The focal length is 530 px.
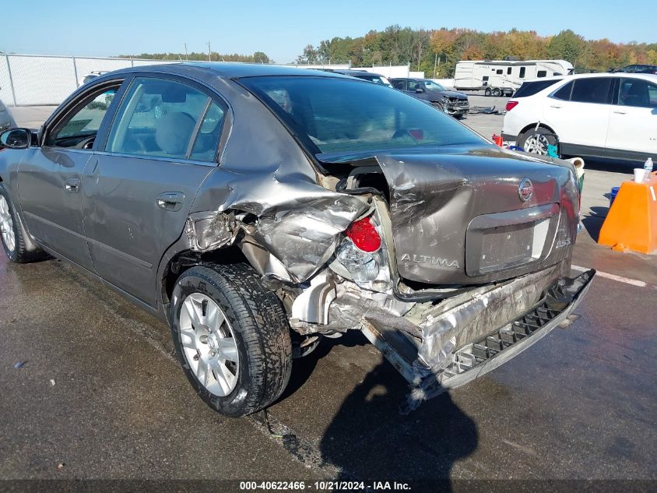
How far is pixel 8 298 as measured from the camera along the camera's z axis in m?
4.25

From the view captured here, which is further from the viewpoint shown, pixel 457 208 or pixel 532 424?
pixel 532 424

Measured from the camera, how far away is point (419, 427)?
273cm

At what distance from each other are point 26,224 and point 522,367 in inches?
155

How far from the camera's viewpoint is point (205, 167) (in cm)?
270

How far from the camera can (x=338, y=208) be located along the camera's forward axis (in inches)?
91.2

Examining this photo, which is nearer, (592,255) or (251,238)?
(251,238)

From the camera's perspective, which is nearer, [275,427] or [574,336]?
[275,427]

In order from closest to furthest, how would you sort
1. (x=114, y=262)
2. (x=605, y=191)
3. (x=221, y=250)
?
(x=221, y=250), (x=114, y=262), (x=605, y=191)

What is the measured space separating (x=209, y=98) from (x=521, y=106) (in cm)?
915

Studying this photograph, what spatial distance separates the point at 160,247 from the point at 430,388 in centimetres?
156

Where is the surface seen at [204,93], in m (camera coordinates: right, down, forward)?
(-0.68, -0.84, 2.93)

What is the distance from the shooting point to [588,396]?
3026mm

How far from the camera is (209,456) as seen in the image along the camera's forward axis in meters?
2.48

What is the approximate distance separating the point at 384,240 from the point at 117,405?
1.71 m

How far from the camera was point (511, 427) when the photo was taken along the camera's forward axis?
9.03ft

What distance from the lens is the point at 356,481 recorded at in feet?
7.70

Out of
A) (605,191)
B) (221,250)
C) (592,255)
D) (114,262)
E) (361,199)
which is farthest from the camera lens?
(605,191)

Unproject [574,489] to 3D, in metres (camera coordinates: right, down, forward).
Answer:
(1.07, 1.06, 2.33)

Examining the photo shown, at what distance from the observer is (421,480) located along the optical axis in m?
2.36

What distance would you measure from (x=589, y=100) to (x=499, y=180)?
8.93 meters

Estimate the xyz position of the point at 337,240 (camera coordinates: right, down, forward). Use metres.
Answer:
(0.04, -0.03, 2.33)

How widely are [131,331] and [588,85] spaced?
9.64m
